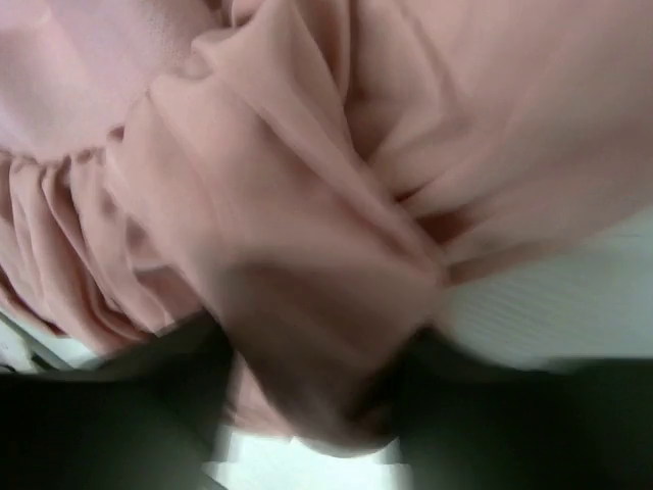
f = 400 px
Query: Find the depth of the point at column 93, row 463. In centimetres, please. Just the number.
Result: 5.3
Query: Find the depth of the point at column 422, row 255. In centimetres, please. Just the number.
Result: 10.1
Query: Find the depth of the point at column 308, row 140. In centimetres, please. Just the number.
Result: 9.6
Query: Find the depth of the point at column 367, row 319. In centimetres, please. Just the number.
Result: 9.9
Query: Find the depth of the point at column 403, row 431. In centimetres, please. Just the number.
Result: 8.4
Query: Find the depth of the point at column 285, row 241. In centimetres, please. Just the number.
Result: 9.7
